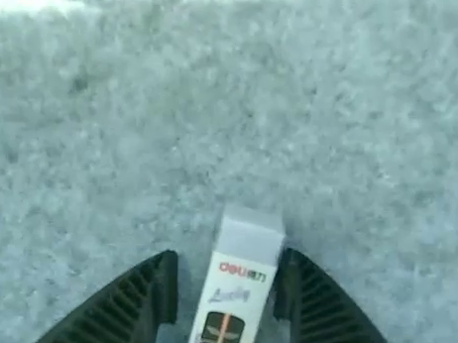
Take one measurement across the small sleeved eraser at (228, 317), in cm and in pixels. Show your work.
Physical size ≈ 1.5 cm
Opposite edges: (198, 309), (258, 326)
Apparent size = √((258 - 198)² + (326 - 309)²) = 62 px
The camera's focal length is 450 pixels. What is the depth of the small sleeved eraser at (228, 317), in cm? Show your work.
Distance = focal length · physical size / apparent size = 450 · 1.5 / 62 = 10.9 cm
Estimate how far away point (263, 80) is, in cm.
11.6
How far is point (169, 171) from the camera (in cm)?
12.2
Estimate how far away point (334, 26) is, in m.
0.11
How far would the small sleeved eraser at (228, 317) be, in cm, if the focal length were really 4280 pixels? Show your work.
Distance = focal length · physical size / apparent size = 4280 · 1.5 / 62 = 103.5 cm
